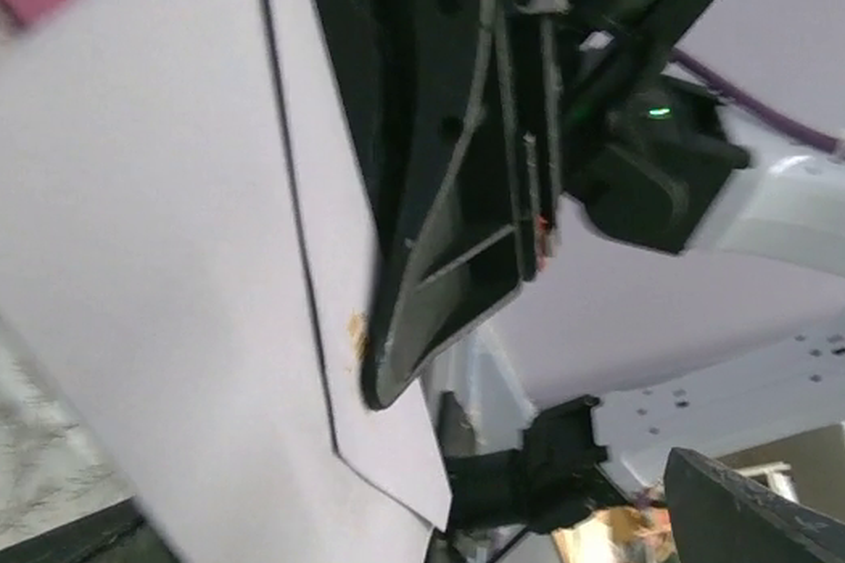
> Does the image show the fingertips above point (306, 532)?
yes
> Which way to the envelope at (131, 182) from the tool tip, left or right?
left
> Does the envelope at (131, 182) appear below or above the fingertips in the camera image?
above
